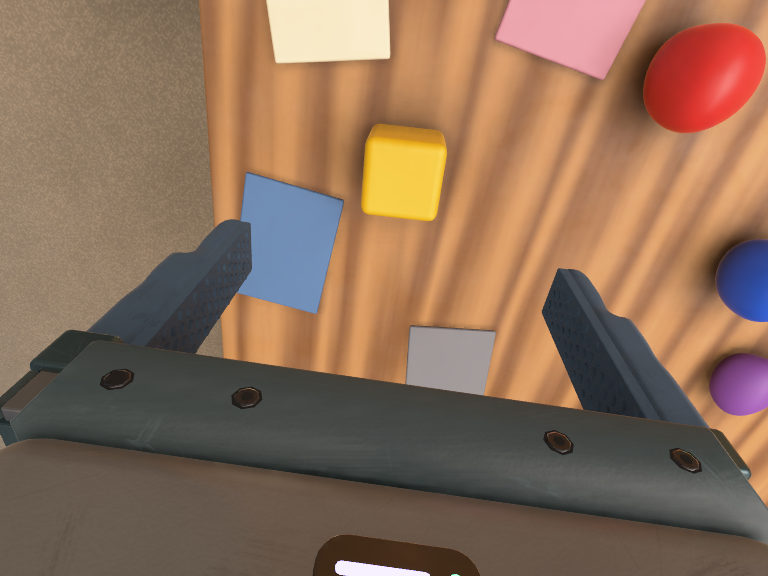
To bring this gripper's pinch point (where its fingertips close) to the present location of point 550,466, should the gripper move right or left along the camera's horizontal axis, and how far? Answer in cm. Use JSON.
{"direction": "right", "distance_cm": 1.9}

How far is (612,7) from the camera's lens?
268 millimetres

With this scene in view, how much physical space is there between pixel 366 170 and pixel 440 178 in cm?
4.8

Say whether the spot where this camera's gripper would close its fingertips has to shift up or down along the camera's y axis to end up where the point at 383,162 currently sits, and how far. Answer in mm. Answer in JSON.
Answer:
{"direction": "up", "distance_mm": 72}

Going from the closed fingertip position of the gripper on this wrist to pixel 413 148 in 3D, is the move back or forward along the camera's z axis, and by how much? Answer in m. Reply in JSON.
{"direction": "forward", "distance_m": 0.108}

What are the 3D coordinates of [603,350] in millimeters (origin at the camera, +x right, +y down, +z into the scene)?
(59, 17, 120)

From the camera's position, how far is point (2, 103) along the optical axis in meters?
1.066

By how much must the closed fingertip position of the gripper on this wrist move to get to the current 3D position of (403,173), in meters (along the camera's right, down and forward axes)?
(0.006, -0.065, 0.116)

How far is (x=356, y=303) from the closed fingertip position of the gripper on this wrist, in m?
0.233

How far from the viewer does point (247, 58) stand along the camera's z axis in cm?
30.0

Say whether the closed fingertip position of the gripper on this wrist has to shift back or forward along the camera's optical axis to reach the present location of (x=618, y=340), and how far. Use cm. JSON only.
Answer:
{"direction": "back", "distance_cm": 4.2}

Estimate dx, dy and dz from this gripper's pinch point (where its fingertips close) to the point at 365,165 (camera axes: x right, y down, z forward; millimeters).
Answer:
(-18, -71, 117)

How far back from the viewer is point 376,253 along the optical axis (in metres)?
0.367

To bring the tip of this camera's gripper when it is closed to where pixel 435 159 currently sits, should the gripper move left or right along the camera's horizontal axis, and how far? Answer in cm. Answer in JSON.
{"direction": "right", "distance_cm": 2.6}

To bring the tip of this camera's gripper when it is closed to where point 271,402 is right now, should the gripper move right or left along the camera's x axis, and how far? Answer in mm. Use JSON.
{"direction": "left", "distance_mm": 24}

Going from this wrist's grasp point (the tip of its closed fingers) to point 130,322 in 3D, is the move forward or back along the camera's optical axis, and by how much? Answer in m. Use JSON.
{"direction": "back", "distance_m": 0.063}

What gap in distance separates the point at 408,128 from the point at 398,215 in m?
0.063

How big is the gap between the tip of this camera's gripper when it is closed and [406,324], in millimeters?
242

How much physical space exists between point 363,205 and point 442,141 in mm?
65

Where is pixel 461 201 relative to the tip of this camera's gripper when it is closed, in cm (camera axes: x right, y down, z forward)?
(5.3, -5.9, 17.6)
